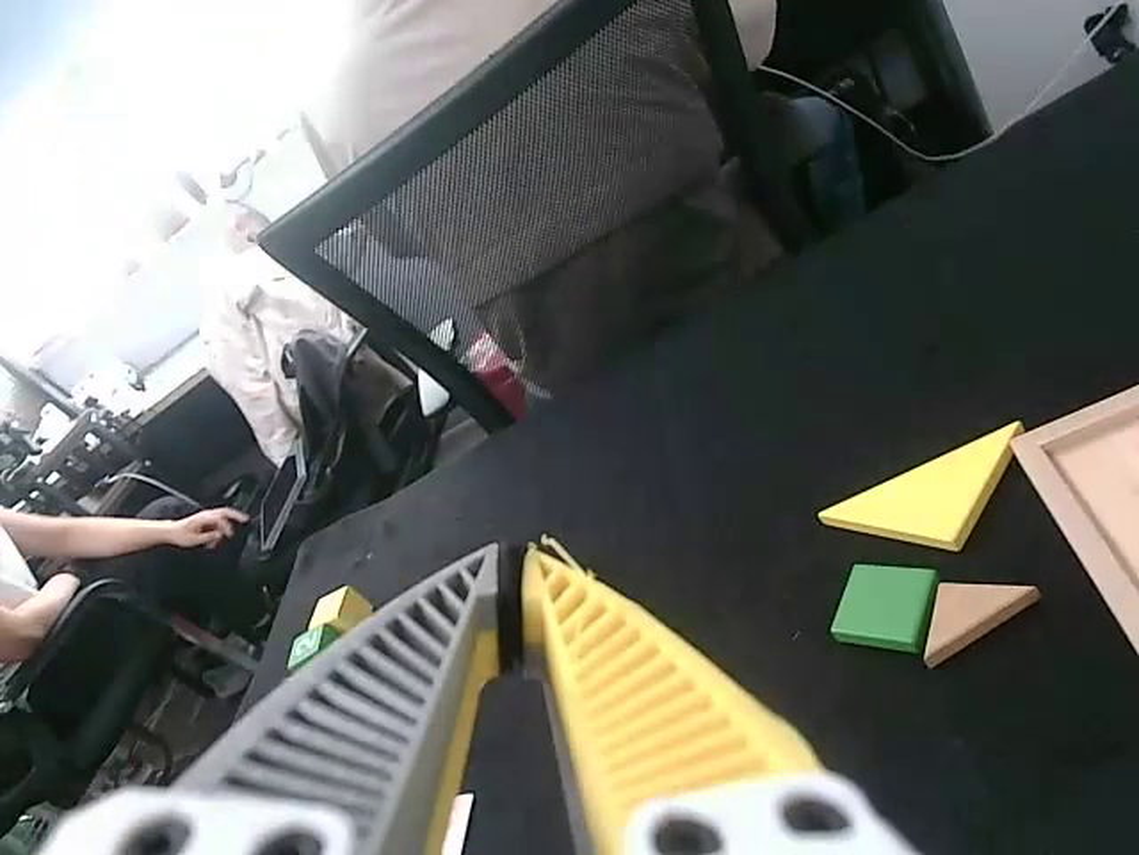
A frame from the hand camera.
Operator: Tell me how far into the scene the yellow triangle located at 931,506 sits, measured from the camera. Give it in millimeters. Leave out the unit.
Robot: 372
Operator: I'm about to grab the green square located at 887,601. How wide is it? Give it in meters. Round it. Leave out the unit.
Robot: 0.04
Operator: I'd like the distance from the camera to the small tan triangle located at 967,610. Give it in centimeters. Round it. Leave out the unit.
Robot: 33
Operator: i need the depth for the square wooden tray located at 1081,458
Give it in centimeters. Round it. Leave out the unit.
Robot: 35
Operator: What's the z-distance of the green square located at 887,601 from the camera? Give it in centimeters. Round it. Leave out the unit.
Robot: 35
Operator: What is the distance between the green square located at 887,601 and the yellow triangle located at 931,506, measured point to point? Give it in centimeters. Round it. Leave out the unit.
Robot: 5
